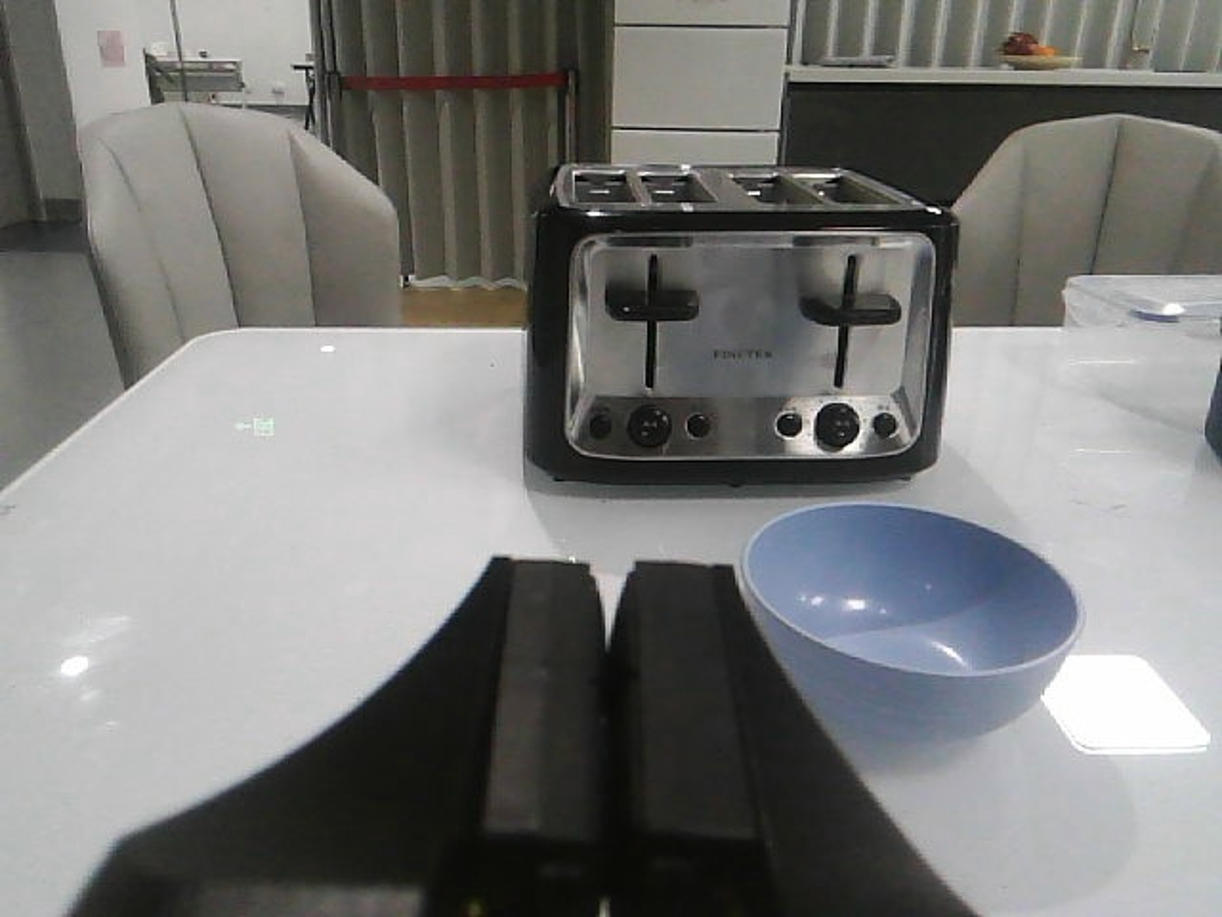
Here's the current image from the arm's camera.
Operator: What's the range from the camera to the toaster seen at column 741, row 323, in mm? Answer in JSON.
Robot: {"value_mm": 552}
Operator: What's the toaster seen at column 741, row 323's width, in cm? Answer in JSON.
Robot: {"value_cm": 24.9}
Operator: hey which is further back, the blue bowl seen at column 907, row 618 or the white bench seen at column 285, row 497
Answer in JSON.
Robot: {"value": "white bench"}
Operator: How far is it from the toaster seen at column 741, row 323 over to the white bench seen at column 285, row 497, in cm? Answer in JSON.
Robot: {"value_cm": 29.6}
